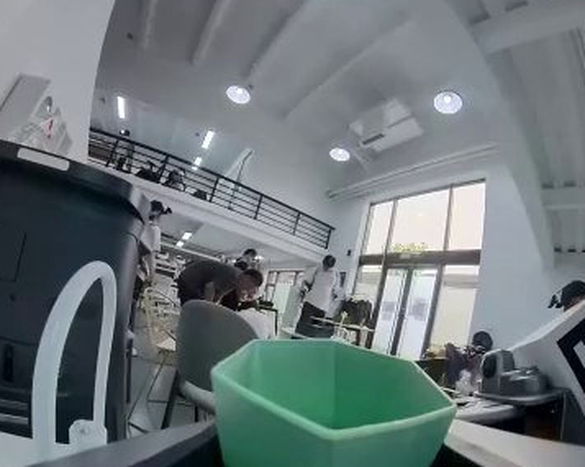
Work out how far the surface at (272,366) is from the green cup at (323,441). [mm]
58 millimeters
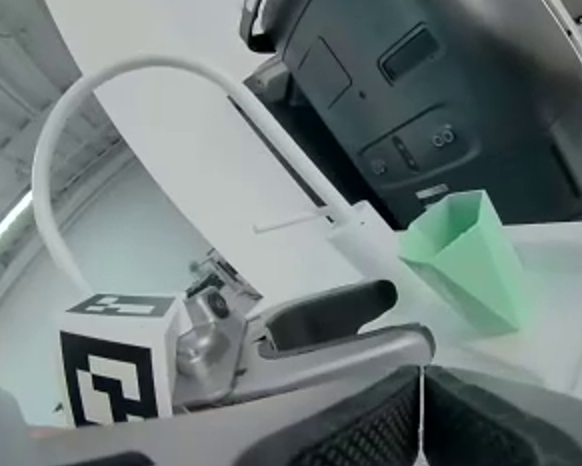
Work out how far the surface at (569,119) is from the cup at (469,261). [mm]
485 millimeters
